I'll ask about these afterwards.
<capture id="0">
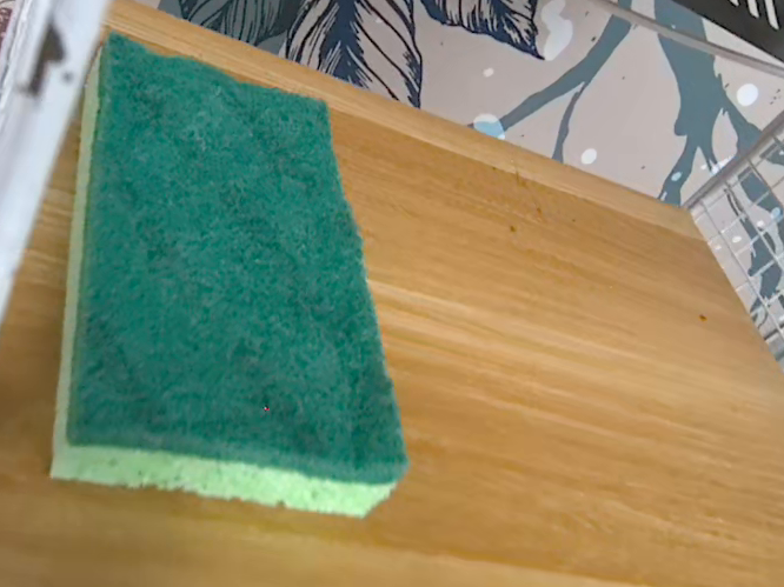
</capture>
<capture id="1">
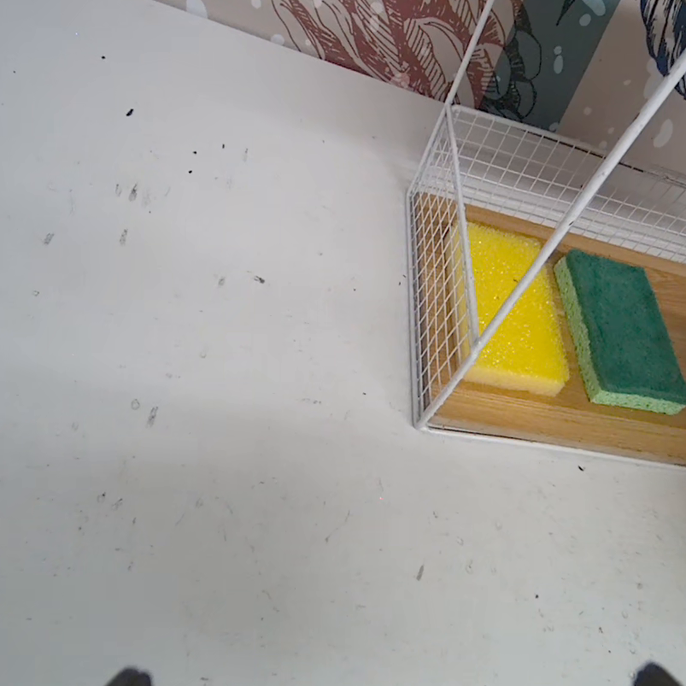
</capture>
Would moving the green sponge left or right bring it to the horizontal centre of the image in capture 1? left
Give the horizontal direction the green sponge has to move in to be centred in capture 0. right
